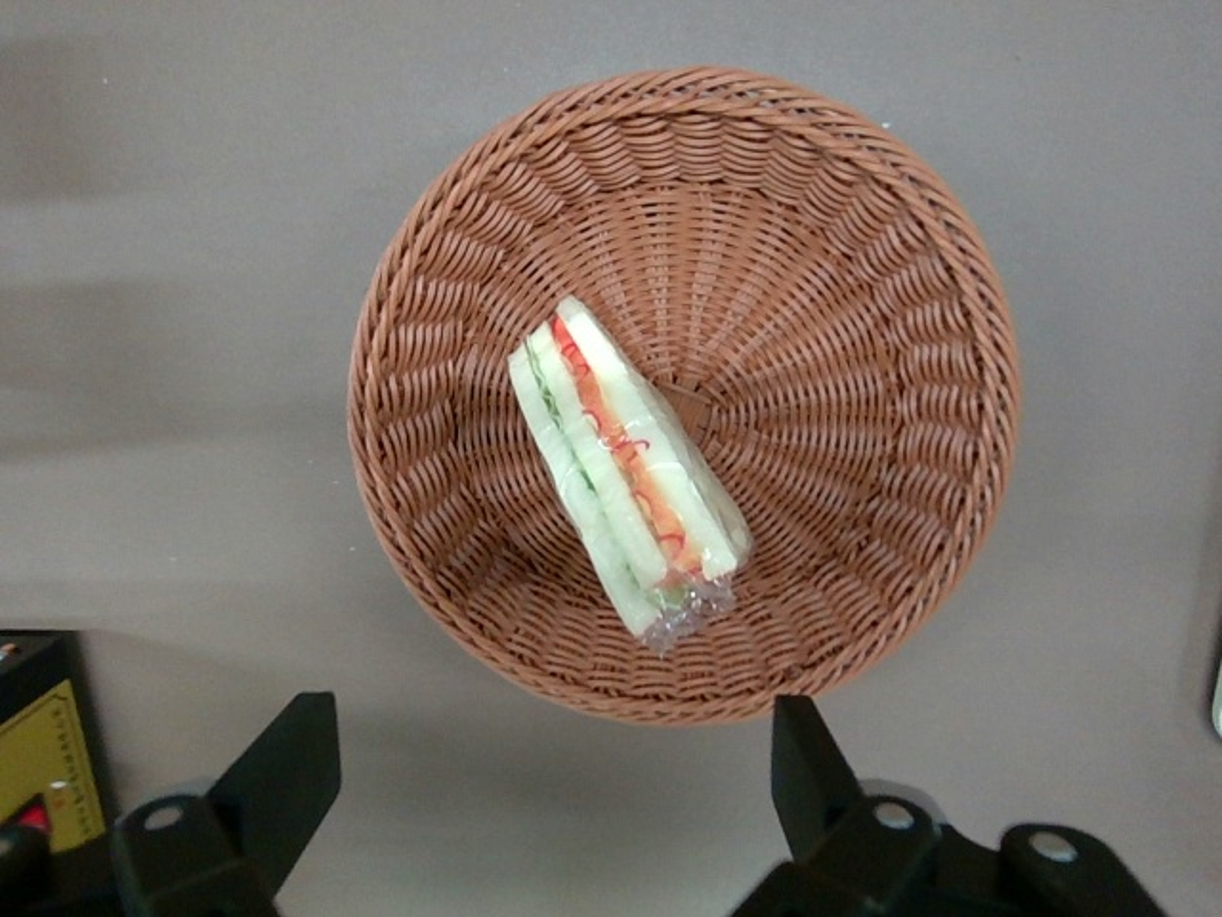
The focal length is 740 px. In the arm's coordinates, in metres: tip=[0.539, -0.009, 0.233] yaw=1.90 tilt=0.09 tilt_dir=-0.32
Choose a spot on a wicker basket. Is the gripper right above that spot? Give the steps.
Wicker basket: at (774, 258)
Going straight down, the gripper lands at: (600, 528)
Gap right in the image ≈ 0.077 m
Gap up in the image ≈ 0.102 m
Image right, in the arm's axes = (cos(yaw), sin(yaw)) = (cos(1.90), sin(1.90)) = (-0.323, 0.946)
Image up, in the arm's axes = (-sin(yaw), cos(yaw)) = (-0.946, -0.323)
Move = gap right * image right + gap up * image up = 0.077 * (-0.323, 0.946) + 0.102 * (-0.946, -0.323) = (-0.121, 0.040) m
Goal = tip + move = (0.539, -0.009) + (-0.121, 0.040) = (0.418, 0.031) m
Length of the move = sqrt((-0.121)^2 + 0.040^2) = 0.127 m
Lined up (within 0.02 m)? 0.127 >= 0.02, so no
